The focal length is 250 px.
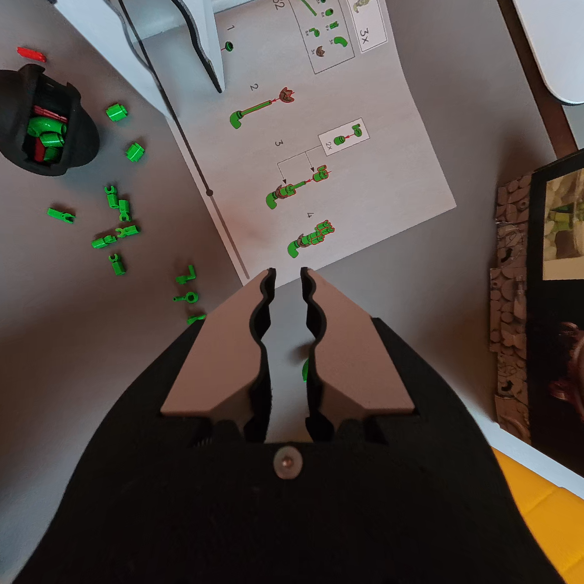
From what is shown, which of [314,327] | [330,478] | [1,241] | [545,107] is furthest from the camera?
[545,107]

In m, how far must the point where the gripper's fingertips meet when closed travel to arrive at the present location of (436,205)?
0.131

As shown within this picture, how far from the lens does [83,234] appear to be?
0.170 m

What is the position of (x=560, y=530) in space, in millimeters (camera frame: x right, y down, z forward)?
(142, 126, 129)

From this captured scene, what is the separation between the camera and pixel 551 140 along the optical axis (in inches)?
7.70

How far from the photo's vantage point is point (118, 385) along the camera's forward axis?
0.572 ft

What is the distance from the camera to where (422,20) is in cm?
18.5

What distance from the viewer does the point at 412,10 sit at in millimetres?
184

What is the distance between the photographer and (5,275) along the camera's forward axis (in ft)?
0.547

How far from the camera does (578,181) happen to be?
0.467ft

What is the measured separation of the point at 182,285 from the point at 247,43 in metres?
0.175

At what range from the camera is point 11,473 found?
0.169 m

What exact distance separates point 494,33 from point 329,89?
14.0 cm

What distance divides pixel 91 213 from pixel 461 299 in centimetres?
28.1

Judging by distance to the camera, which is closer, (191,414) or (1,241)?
(191,414)

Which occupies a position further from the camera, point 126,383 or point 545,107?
point 545,107

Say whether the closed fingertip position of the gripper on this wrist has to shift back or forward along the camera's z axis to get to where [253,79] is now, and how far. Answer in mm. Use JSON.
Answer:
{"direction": "forward", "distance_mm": 22}

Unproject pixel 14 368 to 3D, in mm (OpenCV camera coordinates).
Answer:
(-190, 52, 168)

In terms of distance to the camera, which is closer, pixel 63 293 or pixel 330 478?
pixel 330 478

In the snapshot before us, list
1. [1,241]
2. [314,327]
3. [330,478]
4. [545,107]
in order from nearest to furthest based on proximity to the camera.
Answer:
[330,478], [314,327], [1,241], [545,107]

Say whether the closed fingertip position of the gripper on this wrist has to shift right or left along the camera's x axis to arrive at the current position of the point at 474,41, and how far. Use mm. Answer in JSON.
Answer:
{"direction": "right", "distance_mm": 143}

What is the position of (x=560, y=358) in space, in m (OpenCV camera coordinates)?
(0.164, 0.040, 0.150)

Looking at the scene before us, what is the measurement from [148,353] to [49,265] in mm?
89

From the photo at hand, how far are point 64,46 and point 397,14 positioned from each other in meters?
0.238

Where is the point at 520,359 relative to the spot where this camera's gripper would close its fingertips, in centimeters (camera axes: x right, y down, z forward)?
(16.3, 6.1, 2.0)

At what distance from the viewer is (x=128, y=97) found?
0.560ft

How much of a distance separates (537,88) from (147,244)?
0.324 m
